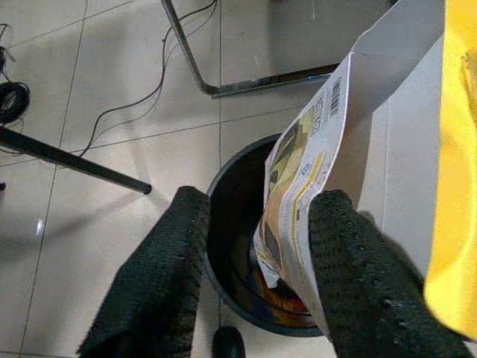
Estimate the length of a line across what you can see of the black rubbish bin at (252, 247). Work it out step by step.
True size ≈ 21.7 cm
Edges: (234, 156), (270, 331)
Size in the image = √((270 − 234)² + (331 − 156)²) = 179 px
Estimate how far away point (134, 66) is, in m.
0.897
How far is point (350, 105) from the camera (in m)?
0.125
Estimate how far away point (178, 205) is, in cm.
8.4
